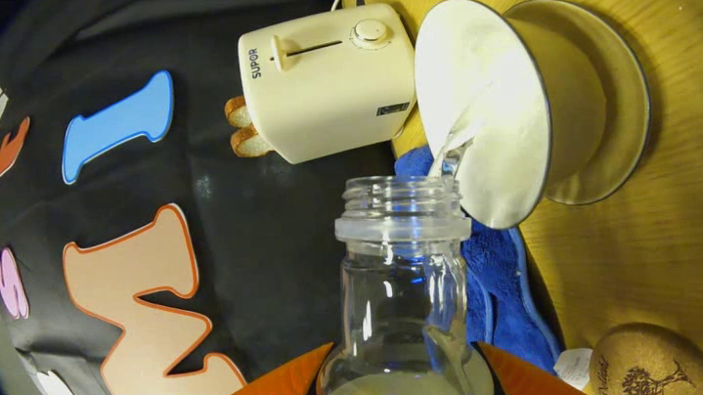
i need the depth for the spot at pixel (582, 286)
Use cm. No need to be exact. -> 15
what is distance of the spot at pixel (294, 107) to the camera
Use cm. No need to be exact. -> 26
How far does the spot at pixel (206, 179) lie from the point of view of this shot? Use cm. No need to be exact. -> 46
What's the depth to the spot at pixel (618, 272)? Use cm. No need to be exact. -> 12
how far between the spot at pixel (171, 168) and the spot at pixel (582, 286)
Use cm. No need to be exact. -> 57
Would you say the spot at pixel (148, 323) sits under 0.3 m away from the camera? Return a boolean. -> false
